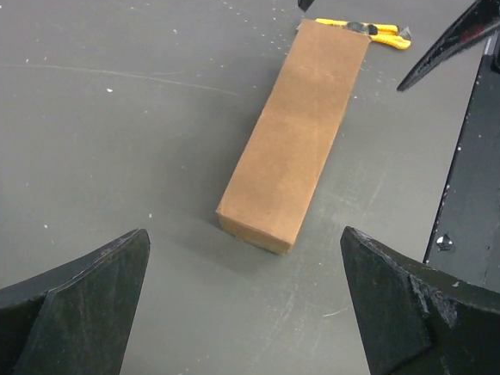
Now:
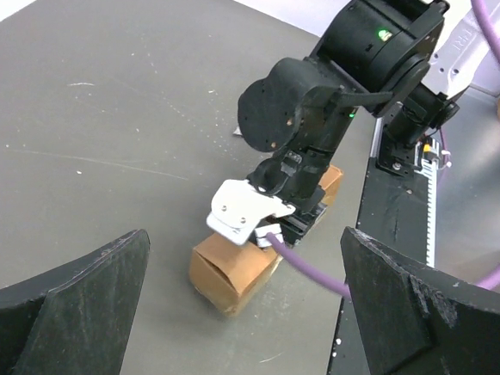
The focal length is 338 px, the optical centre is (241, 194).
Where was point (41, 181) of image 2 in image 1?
[69, 103]
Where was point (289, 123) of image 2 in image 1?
moved
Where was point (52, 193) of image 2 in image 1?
[82, 116]
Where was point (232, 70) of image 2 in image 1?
out of view
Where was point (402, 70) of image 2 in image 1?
moved
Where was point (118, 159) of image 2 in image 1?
[153, 71]
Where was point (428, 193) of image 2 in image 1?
out of view
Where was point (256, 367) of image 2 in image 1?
[319, 322]
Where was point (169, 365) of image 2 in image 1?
[220, 314]
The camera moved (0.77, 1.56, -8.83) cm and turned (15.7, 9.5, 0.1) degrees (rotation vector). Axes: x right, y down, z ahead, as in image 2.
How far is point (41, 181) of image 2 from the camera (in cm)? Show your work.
Match in image 1: (69, 103)
Lens distortion: small
Corrected for the turn = (69, 103) rotated by (-15.7, -9.5, -0.1) degrees = (-1, 194)
Parallax in x = -1 - 41 = -42 px
Pixels from centre = -1 - 241 = -242 px
Depth = (focal length × move right - pixels from centre × move ahead) / parallax = (338 × 0.77 - (-242) × (-8.83)) / (-42) = (260.26 - 2136.86) / (-42) = -1876.6 / (-42) = 44.7 cm
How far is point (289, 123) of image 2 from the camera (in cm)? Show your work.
Match in image 1: it moved, so can't triangulate
Estimated depth ≈ 24.5 cm
